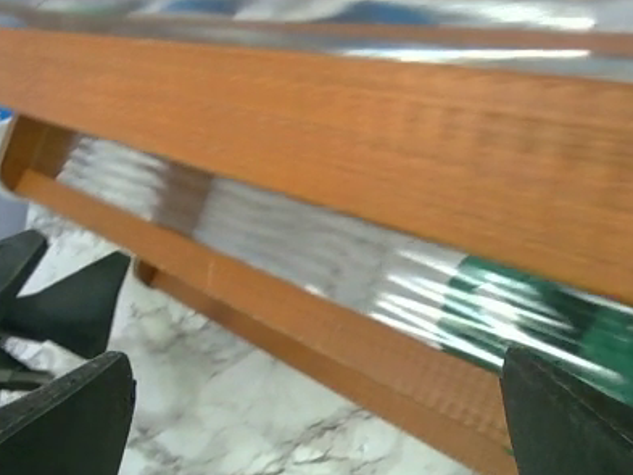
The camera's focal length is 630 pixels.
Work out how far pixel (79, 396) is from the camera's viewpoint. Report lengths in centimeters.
Around 12 centimeters.
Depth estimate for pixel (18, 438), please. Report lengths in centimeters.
Pixel (18, 438) sits about 10 centimeters away.
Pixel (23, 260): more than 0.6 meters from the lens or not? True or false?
False.
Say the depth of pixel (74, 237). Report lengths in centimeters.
Looks like 70 centimeters.
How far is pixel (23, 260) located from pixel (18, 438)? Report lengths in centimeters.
That's roughly 28 centimeters.
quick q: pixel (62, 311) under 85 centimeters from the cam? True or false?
True.
